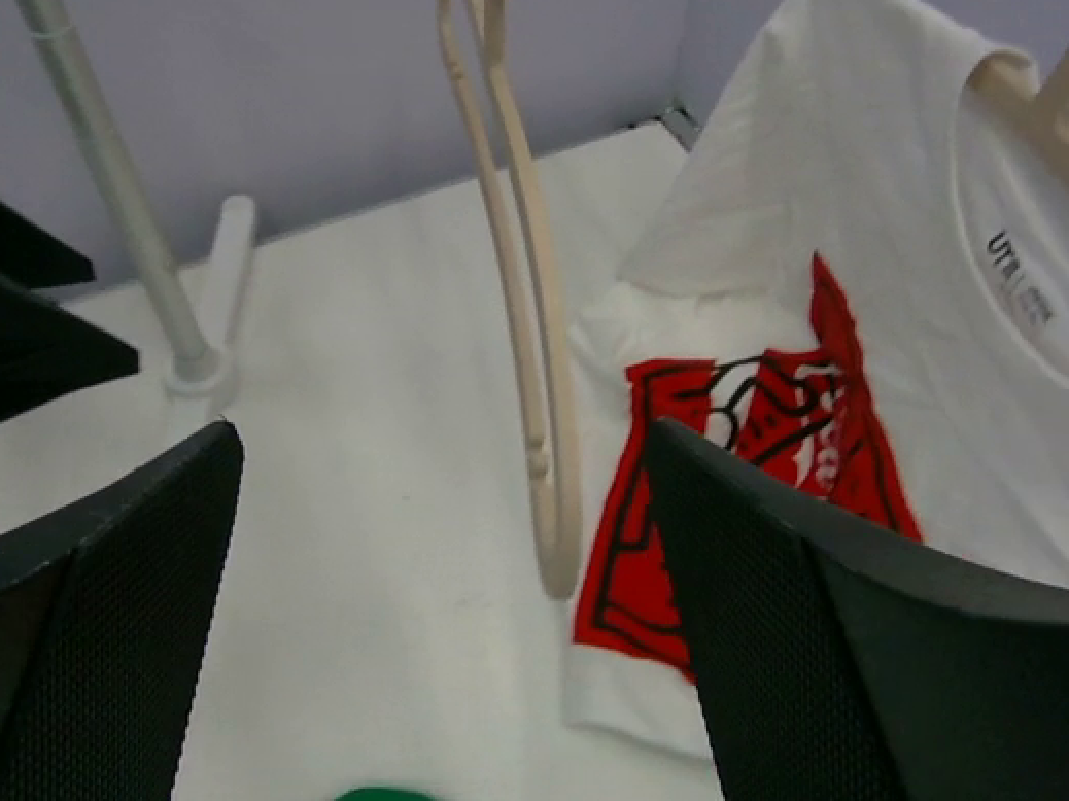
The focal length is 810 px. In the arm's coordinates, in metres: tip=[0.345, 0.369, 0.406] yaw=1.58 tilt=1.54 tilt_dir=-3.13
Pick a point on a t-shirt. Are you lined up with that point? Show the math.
T-shirt: pixel (853, 295)
Spot straight below the gripper: (494, 775)
Error right in the image ≈ 0.214 m
Error up in the image ≈ 0.216 m
Image right, in the arm's axes = (cos(yaw), sin(yaw)) = (cos(1.58), sin(1.58)) = (-0.009, 1.000)
Image up, in the arm's axes = (-sin(yaw), cos(yaw)) = (-1.000, -0.009)
Move = error right × image right + error up × image up = 0.214 × (-0.009, 1.000) + 0.216 × (-1.000, -0.009) = (-0.218, 0.212) m
Goal = tip + move = (0.345, 0.369) + (-0.218, 0.212) = (0.127, 0.581) m
Distance to move = √((-0.218)² + 0.212²) = 0.304 m
Lined up (within 0.02 m)? 0.304 ≥ 0.02, so no
